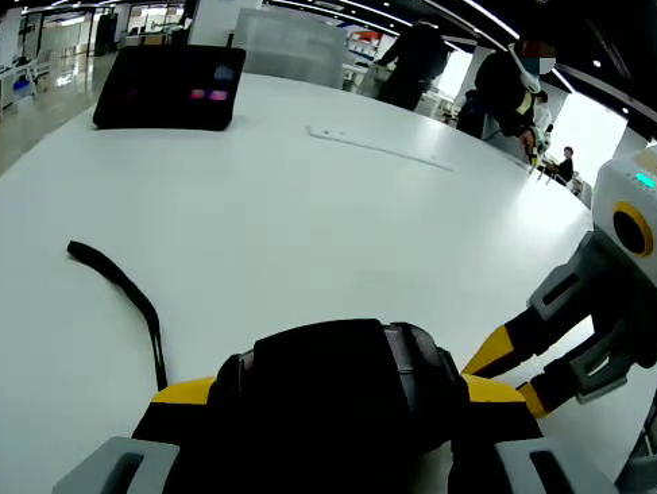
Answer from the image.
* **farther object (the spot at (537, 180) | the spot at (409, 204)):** the spot at (537, 180)
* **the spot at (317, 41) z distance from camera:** 36.2in
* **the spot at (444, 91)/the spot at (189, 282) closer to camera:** the spot at (189, 282)
